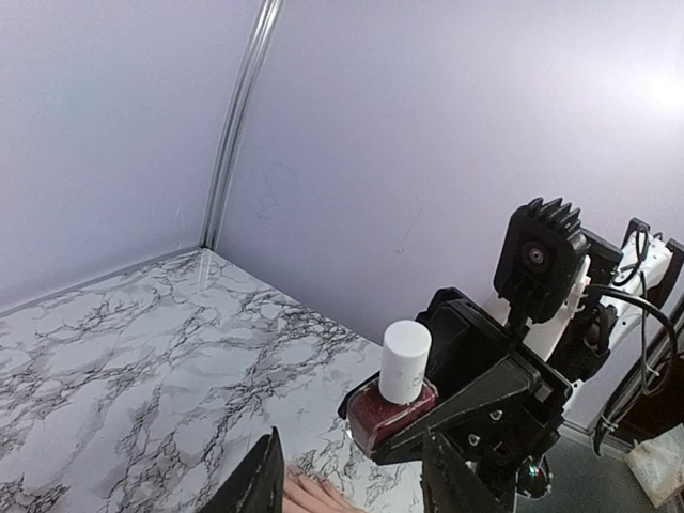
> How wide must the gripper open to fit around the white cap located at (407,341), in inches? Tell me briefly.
0.6 inches or so.
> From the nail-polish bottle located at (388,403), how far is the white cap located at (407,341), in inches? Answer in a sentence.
That's roughly 1.3 inches.
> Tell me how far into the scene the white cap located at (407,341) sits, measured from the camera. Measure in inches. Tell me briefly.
Maybe 4.7 inches.
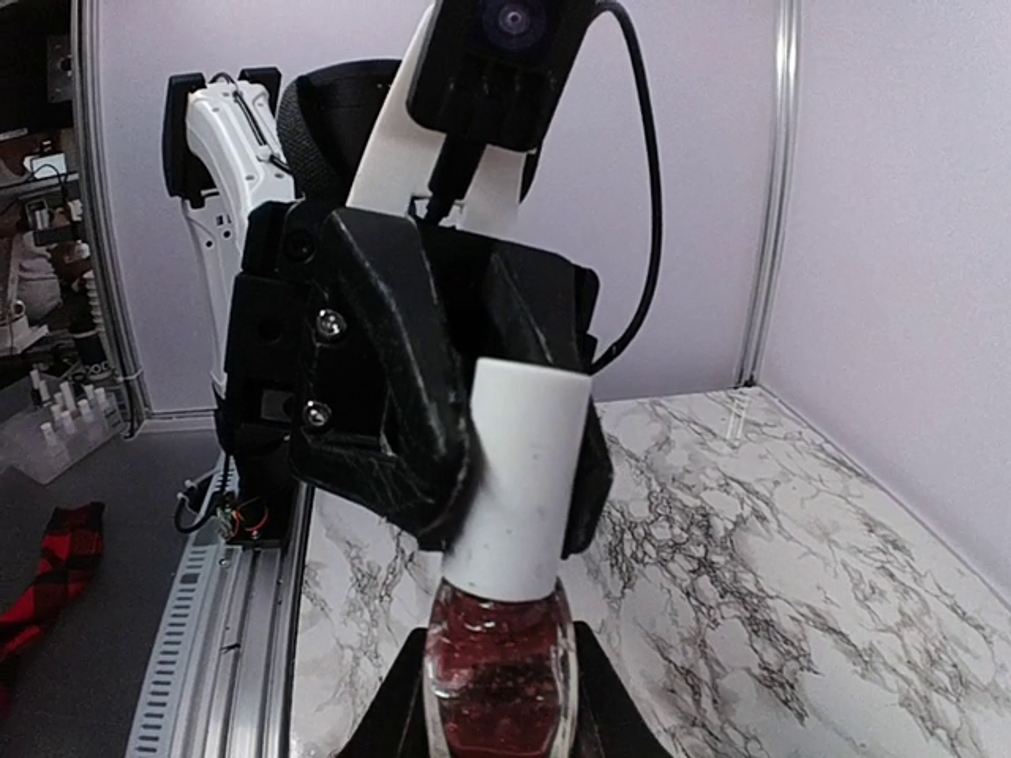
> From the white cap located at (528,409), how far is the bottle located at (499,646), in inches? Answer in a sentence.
That's roughly 1.2 inches.
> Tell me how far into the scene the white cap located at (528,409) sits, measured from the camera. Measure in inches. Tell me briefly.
Maybe 2.5 inches.
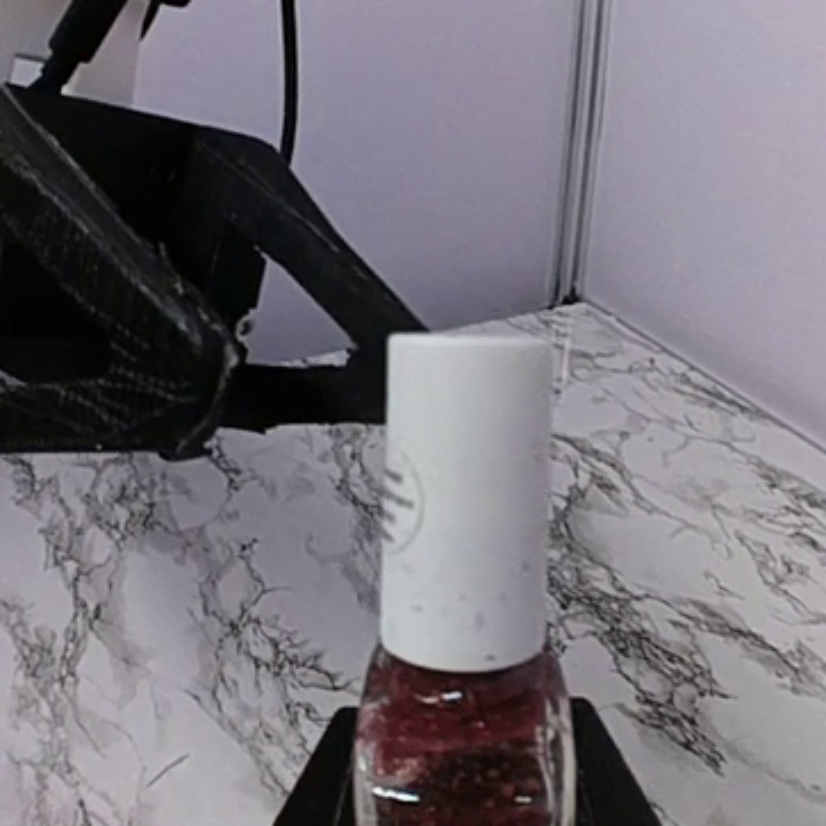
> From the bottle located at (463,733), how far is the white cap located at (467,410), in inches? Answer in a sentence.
That's roughly 1.1 inches.
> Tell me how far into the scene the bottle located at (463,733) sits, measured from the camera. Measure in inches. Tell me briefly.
Maybe 2.5 inches.
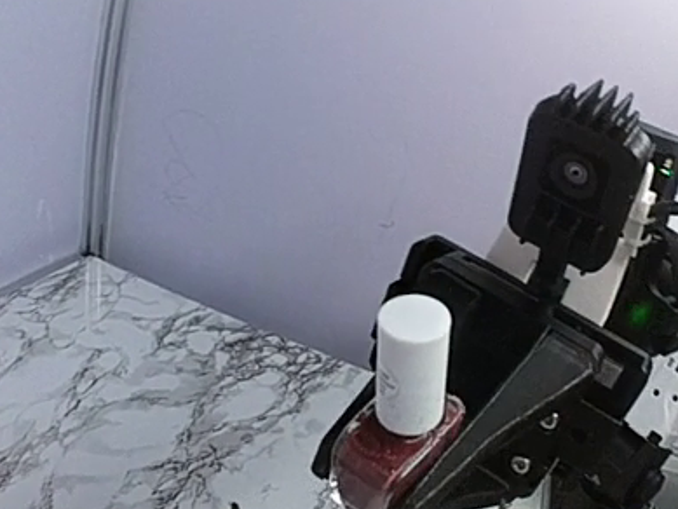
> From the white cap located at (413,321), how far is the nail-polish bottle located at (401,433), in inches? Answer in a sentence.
That's roughly 1.3 inches.
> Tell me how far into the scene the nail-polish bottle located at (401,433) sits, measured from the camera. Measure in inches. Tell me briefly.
Maybe 5.4 inches.
